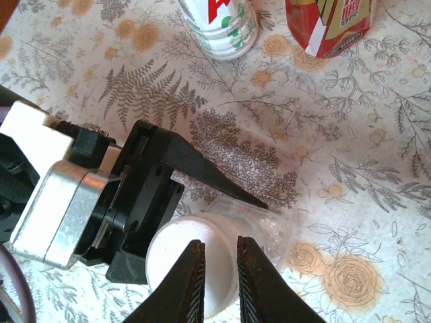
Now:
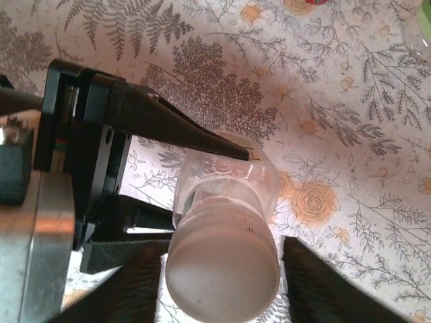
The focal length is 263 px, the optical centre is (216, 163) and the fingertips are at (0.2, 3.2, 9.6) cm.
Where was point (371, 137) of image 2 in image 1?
[419, 199]
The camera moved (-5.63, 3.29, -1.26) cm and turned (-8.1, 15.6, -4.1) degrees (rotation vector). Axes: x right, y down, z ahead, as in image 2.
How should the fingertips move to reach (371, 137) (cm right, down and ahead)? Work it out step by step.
Same point in image 1: (419, 199)
Lens distortion: small
Without the rotation = (419, 199) rotated by (8.1, -15.6, 4.1) degrees = (320, 169)
Disparity in x = 320 - 371 = -51 px
Pixels from centre = 320 - 216 = 104 px
Depth = (focal length * move right - pixels from centre * move ahead) / disparity = (263 * (-5.63) - 104 * (-1.26)) / (-51) = (-1480.69 - (-131.04)) / (-51) = -1349.65 / (-51) = 26.5 cm
Right of the camera: about 15.8 cm
Down from the camera: about -2.7 cm
Offset = (right, down, depth) - fingertips = (15.8, -2.7, 26.5) - (0.2, 3.2, 9.6) = (15.6, -5.9, 16.9) cm
If I closed now, would that point be between the fingertips? no
